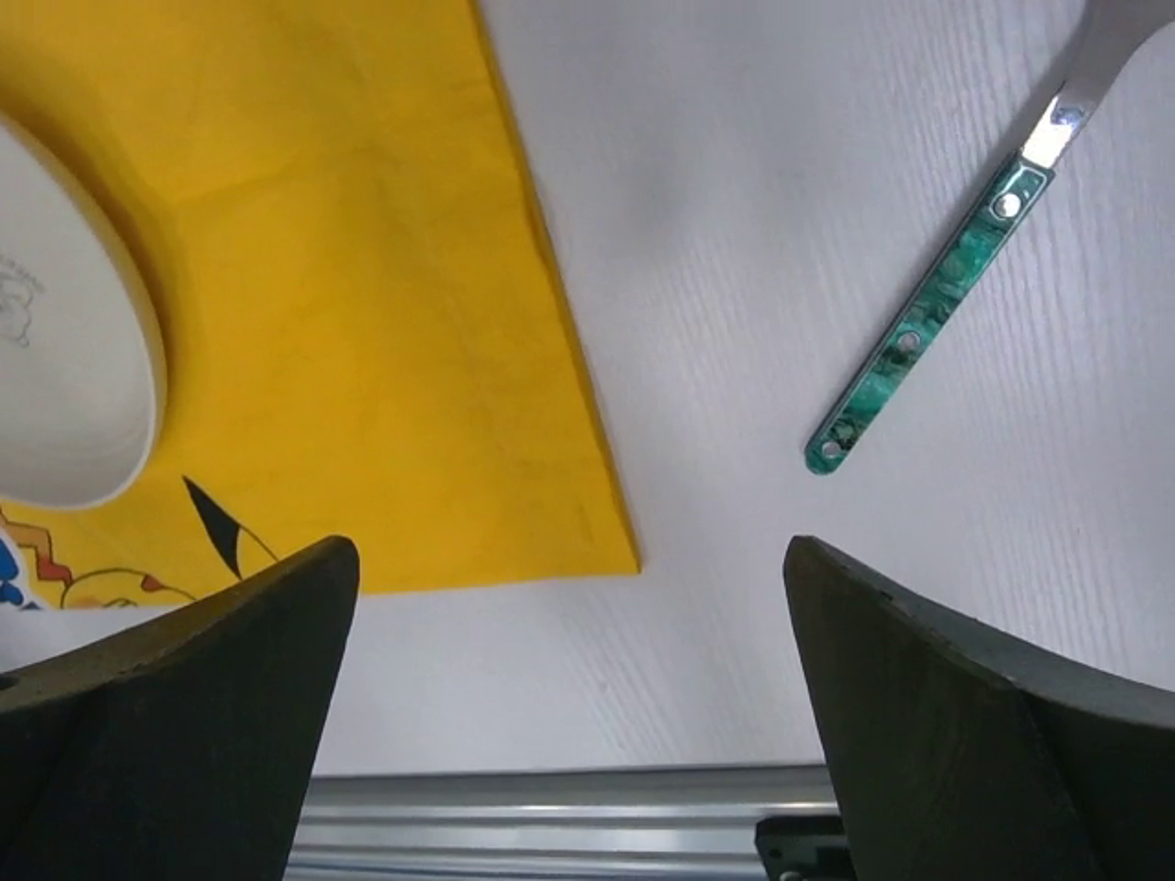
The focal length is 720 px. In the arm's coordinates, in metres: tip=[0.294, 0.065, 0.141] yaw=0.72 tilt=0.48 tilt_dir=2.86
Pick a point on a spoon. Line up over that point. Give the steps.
Spoon: at (907, 338)
Where the gripper would land: (668, 352)
Error right in the image: about 0.076 m
Error up in the image: about 0.014 m
Image right, in the arm's axes = (cos(yaw), sin(yaw)) = (cos(0.72), sin(0.72)) = (0.752, 0.659)
Image up, in the arm's axes = (-sin(yaw), cos(yaw)) = (-0.659, 0.752)
Move = error right * image right + error up * image up = 0.076 * (0.752, 0.659) + 0.014 * (-0.659, 0.752) = (0.048, 0.061) m
Target = tip + move = (0.294, 0.065) + (0.048, 0.061) = (0.342, 0.126) m
Length of the move = sqrt(0.048^2 + 0.061^2) = 0.078 m
Lined up already (within 0.02 m)? 0.078 >= 0.02, so no
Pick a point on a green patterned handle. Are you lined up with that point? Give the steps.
Green patterned handle: at (1021, 182)
Where the gripper would land: (668, 352)
Error right in the image: about 0.096 m
Error up in the image: about 0.062 m
Image right, in the arm's axes = (cos(yaw), sin(yaw)) = (cos(0.72), sin(0.72)) = (0.752, 0.659)
Image up, in the arm's axes = (-sin(yaw), cos(yaw)) = (-0.659, 0.752)
Move = error right * image right + error up * image up = 0.096 * (0.752, 0.659) + 0.062 * (-0.659, 0.752) = (0.031, 0.110) m
Target = tip + move = (0.294, 0.065) + (0.031, 0.110) = (0.325, 0.175) m
Length of the move = sqrt(0.031^2 + 0.110^2) = 0.114 m
Lined up (within 0.02 m)? 0.114 >= 0.02, so no
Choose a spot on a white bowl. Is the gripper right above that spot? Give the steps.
White bowl: at (83, 377)
Where the gripper would land: (668, 352)
Error right in the image: about -0.270 m
Error up in the image: about -0.039 m
Image right, in the arm's axes = (cos(yaw), sin(yaw)) = (cos(0.72), sin(0.72)) = (0.752, 0.659)
Image up, in the arm's axes = (-sin(yaw), cos(yaw)) = (-0.659, 0.752)
Move = error right * image right + error up * image up = -0.270 * (0.752, 0.659) + (-0.039) * (-0.659, 0.752) = (-0.177, -0.207) m
Target = tip + move = (0.294, 0.065) + (-0.177, -0.207) = (0.117, -0.142) m
Length of the move = sqrt((-0.177)^2 + (-0.207)^2) = 0.272 m
Lined up (within 0.02 m)? 0.272 >= 0.02, so no
